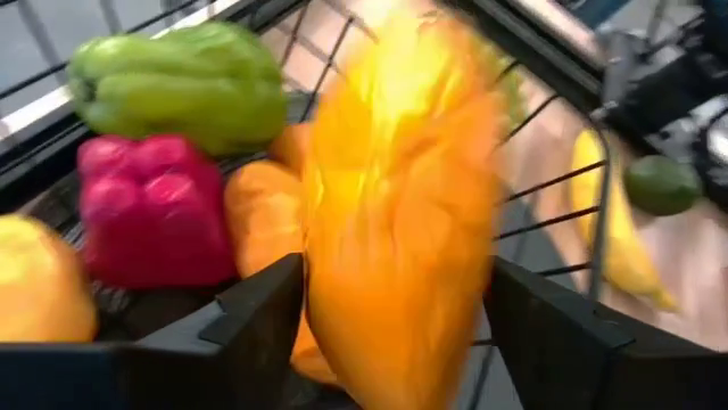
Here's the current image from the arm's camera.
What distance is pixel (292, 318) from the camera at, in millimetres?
93 millimetres

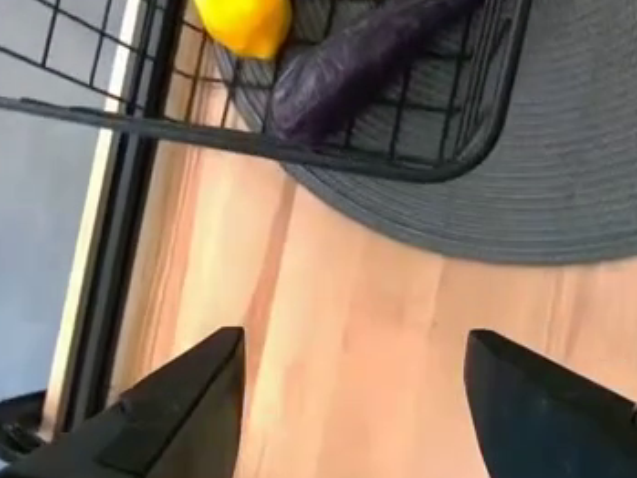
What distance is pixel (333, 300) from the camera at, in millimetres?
321 millimetres

